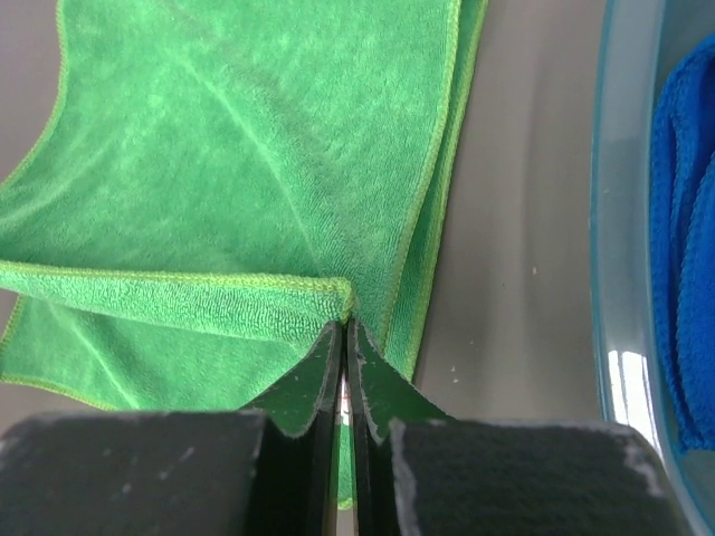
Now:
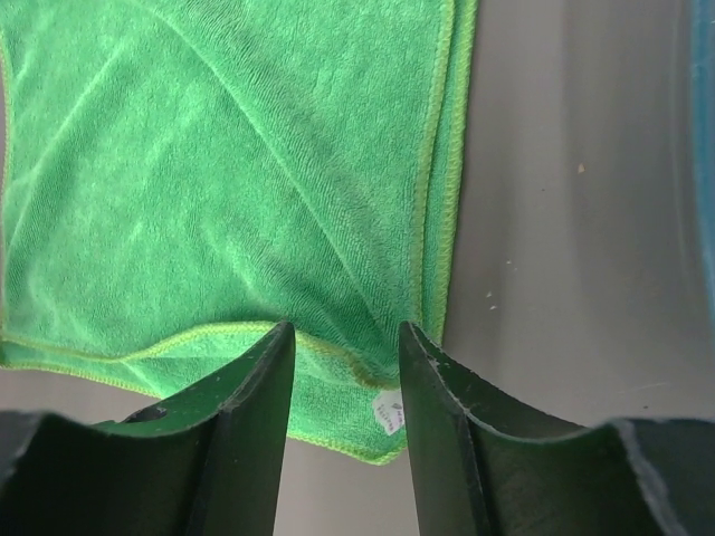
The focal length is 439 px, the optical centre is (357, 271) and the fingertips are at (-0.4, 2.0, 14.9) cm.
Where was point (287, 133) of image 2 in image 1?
[296, 172]
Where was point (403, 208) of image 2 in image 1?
[387, 251]
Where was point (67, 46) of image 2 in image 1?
[120, 96]
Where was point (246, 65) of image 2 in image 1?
[272, 128]
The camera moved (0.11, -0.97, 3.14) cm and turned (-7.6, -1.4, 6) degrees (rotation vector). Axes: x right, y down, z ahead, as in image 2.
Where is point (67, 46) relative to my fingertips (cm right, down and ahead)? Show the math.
In image 1: (120, 96)
Lens distortion: small
Without the rotation = (120, 96) rotated by (7.6, 1.4, -6) degrees = (99, 55)
Disparity in x = 99 - 67 = 32 px
Pixels from centre = 99 - 357 = -258 px
Depth = (focal length * move right - pixels from centre * move ahead) / disparity = (439 * 0.11 - (-258) * 3.14) / 32 = (48.29 - (-810.12)) / 32 = 858.41 / 32 = 26.8 cm
Right of the camera: about -18.0 cm
Down from the camera: about -14.0 cm
From the fingertips = (right, down, depth) - fingertips = (-18.0, -14.0, 26.8) - (-0.4, 2.0, 14.9) = (-17.6, -16.0, 11.9) cm
If I closed now, would that point be between the fingertips? no
